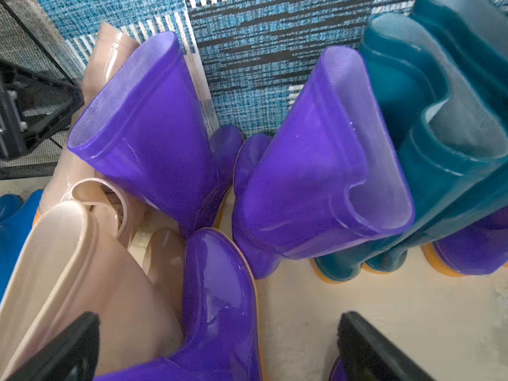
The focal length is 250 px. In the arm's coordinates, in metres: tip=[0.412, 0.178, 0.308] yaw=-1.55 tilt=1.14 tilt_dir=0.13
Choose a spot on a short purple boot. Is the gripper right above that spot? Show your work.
Short purple boot: at (209, 378)
Spot straight below the gripper: (273, 379)
Error right in the image ≈ -0.045 m
Error up in the image ≈ -0.006 m
Image right, in the arm's axes = (cos(yaw), sin(yaw)) = (cos(-1.55), sin(-1.55)) = (0.021, -1.000)
Image up, in the arm's axes = (-sin(yaw), cos(yaw)) = (1.000, 0.021)
Move = error right × image right + error up × image up = -0.045 × (0.021, -1.000) + (-0.006) × (1.000, 0.021) = (-0.007, 0.045) m
Goal = tip + move = (0.412, 0.178) + (-0.007, 0.045) = (0.405, 0.223) m
Length of the move = √((-0.007)² + 0.045²) = 0.046 m
Lined up (within 0.02 m)? 0.046 ≥ 0.02, so no
